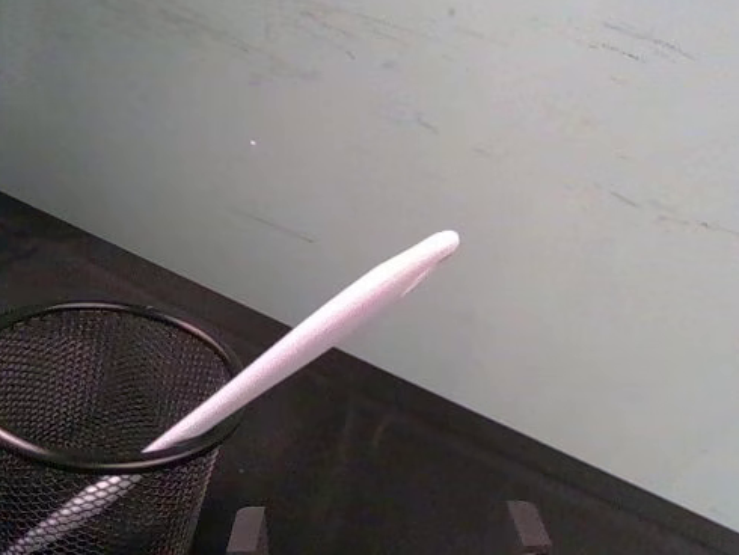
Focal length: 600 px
**Along the camera's viewing axis, how much farther is the spot at x=597, y=417 than the spot at x=163, y=504 in meters? Answer in JSON.**
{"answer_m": 0.537}

**Estimate the distance between the camera and the spot at x=294, y=23. Give it in meters. Answer in JSON.**
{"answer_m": 0.672}

**nearer the camera? the spot at x=391, y=546 or the spot at x=549, y=233
Answer in JSON.**
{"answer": "spot at x=391, y=546"}

**What's the distance from my viewpoint to the spot at x=460, y=377 in meters? Answer in JSON.**
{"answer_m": 0.753}

